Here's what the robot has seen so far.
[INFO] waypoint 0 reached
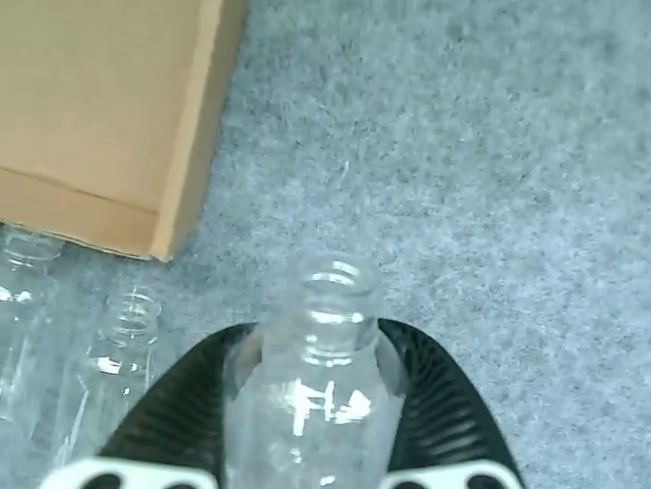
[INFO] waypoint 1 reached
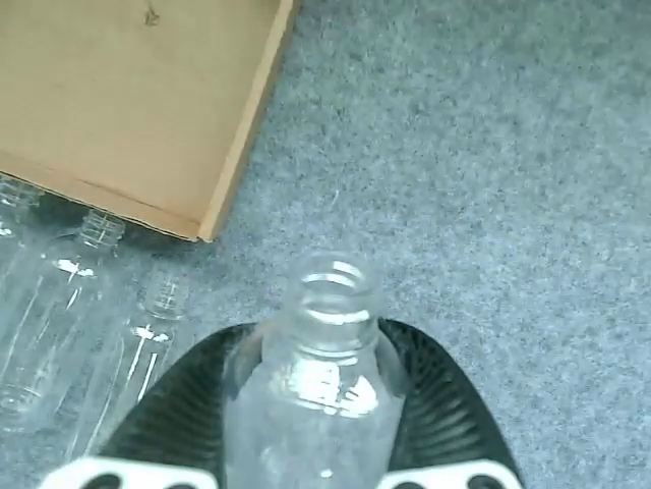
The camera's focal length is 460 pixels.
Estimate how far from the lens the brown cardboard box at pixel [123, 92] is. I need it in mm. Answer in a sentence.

As far as I can tell, the brown cardboard box at pixel [123, 92] is 238 mm from the camera.

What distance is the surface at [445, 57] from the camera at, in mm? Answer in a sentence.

The surface at [445, 57] is at a depth of 245 mm.

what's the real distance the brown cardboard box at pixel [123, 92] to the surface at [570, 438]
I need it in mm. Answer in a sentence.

Taking depth into account, the brown cardboard box at pixel [123, 92] and the surface at [570, 438] are 316 mm apart.

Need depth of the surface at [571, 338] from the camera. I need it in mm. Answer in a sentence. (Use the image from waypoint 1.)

The distance between the lens and the surface at [571, 338] is 265 mm.

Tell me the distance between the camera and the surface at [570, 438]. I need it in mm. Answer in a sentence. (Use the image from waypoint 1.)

The surface at [570, 438] sits 272 mm from the camera.

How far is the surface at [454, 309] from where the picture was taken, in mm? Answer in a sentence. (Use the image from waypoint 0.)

The range from the camera to the surface at [454, 309] is 199 mm.

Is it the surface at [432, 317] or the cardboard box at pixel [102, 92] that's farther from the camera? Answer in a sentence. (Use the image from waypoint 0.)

Of the surface at [432, 317] and the cardboard box at pixel [102, 92], the one sitting further away is the surface at [432, 317].

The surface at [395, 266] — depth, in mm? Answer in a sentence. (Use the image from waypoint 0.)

The range from the camera to the surface at [395, 266] is 193 mm.

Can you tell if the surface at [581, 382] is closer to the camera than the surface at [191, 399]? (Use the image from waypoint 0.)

no

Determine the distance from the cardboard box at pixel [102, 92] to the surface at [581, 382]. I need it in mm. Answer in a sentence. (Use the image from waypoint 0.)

The segment joining the cardboard box at pixel [102, 92] and the surface at [581, 382] has a length of 236 mm.

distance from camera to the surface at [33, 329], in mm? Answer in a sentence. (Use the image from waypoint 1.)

The z-distance from the camera to the surface at [33, 329] is 249 mm.

